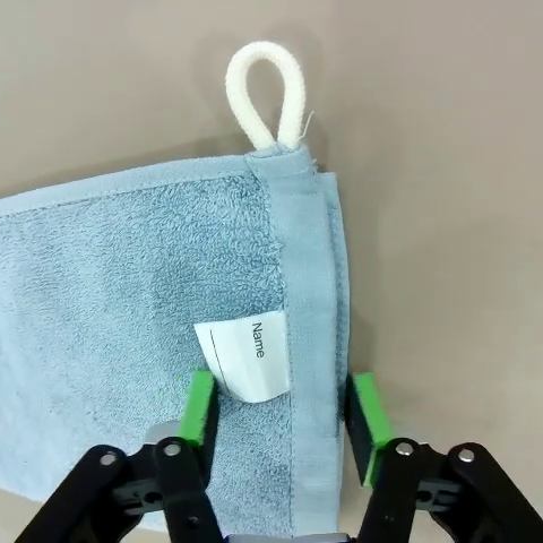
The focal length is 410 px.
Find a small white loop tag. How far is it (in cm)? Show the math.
Location: (244, 350)
Endpoints: (209, 366), (287, 353)
Size in the image = √((287 - 209)² + (366 - 353)²) = 79 px
Physical size ≈ 2.7 cm
Depth = focal length · physical size / size in the image = 410 · 2.7 / 79 = 14.0 cm
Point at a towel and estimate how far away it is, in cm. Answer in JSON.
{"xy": [59, 299], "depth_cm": 15.1}
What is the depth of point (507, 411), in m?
0.14
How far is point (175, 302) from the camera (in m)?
0.14
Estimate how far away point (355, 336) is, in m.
0.14
